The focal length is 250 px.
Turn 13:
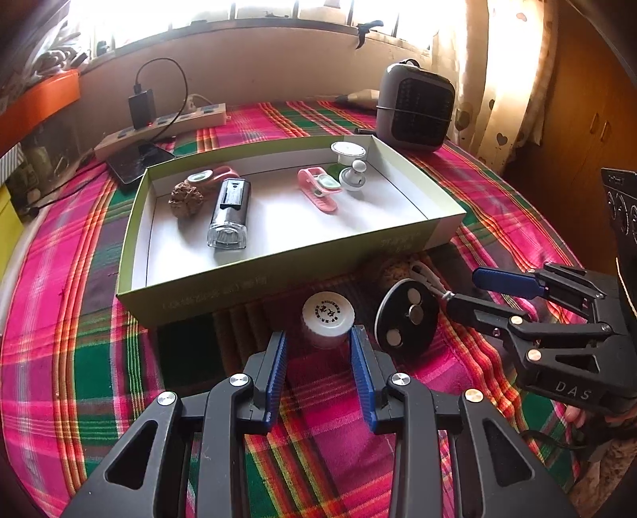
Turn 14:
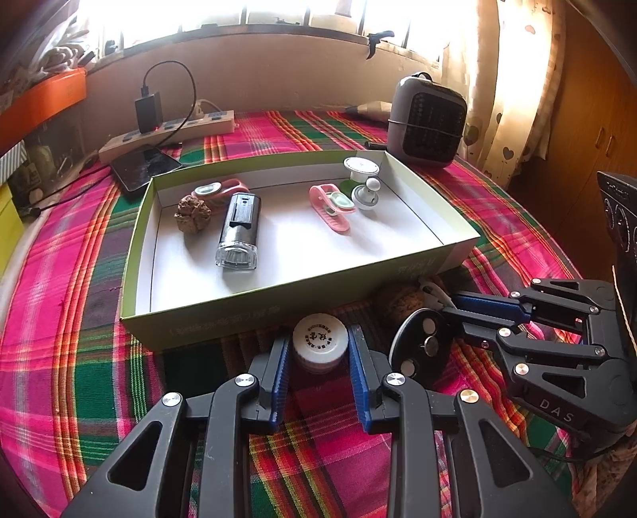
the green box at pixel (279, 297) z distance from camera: 11.8 centimetres
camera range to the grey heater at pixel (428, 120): 26.6 centimetres
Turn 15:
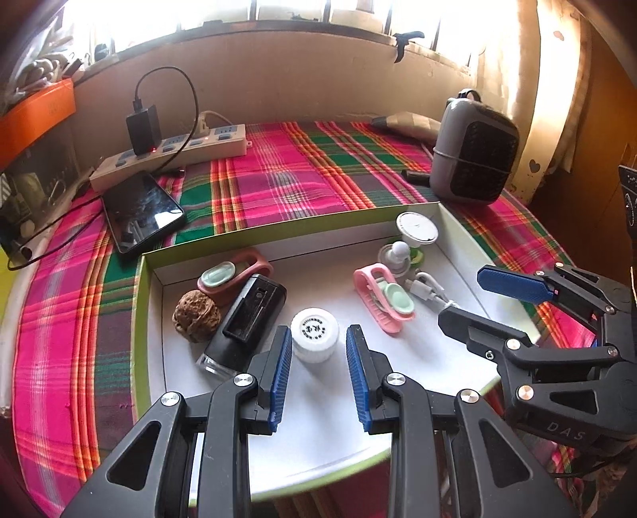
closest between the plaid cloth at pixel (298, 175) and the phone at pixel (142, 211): the phone
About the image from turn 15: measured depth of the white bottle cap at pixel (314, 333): 13.0 centimetres
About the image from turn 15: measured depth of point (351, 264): 18.8 centimetres
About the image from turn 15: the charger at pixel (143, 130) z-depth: 23.4 centimetres
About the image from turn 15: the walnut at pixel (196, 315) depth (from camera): 12.0 centimetres
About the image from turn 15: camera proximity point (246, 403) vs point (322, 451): point (246, 403)
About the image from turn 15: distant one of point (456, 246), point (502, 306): point (456, 246)
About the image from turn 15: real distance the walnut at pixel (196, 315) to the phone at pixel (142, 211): 16.6 centimetres
